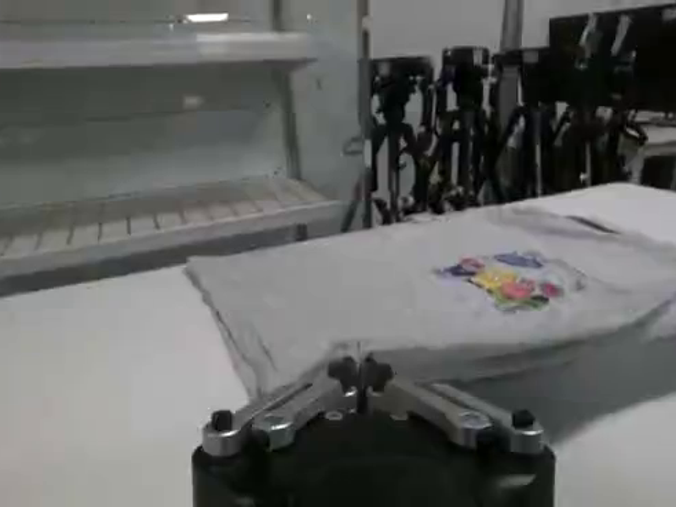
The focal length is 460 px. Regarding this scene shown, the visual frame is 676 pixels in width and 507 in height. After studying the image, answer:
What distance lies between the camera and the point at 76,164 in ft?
3.842

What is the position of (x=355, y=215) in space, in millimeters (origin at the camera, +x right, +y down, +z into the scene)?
(41, -89, 1072)

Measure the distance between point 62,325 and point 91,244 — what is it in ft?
1.621

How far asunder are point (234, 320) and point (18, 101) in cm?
100.5

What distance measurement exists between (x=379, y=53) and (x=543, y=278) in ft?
4.374

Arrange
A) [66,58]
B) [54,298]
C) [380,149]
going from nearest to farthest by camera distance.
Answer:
[54,298] → [66,58] → [380,149]

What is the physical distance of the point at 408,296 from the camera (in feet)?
1.647

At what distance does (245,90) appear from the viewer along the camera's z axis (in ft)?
4.254

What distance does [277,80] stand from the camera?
1320 mm

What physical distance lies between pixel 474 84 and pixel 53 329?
1.274m

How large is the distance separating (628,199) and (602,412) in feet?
2.133

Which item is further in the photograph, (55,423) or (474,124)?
(474,124)

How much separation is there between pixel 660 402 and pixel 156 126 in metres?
1.241

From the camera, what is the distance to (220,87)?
1.267m

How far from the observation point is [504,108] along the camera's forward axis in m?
1.628

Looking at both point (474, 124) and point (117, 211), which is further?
point (474, 124)

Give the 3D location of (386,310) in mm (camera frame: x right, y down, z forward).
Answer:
(50, 59, 474)

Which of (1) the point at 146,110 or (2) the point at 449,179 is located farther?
(2) the point at 449,179

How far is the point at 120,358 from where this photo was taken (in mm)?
411

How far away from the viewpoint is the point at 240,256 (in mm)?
626

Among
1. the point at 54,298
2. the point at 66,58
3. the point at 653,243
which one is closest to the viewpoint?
the point at 54,298

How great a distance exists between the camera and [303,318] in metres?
0.465

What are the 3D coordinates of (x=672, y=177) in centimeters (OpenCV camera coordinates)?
(168.3, -38.5, 230.3)
